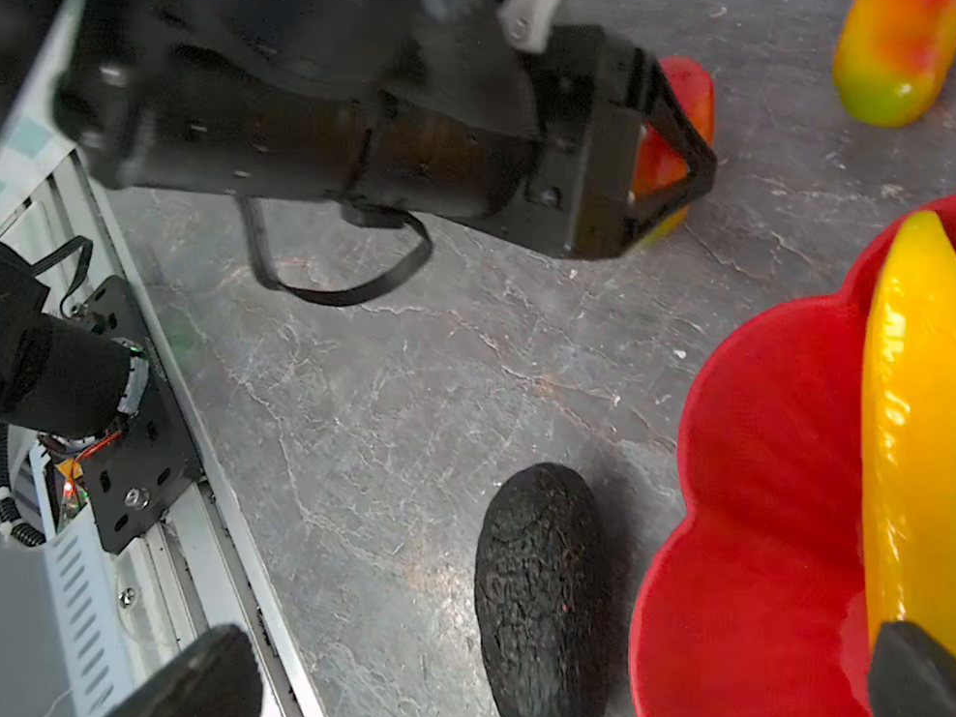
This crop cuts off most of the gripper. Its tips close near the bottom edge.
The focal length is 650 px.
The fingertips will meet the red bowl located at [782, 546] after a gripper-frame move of 0.080 m to the right, 0.089 m down and 0.107 m forward.
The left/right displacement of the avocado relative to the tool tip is 0.005 m to the left.
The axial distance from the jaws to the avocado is 0.105 m.
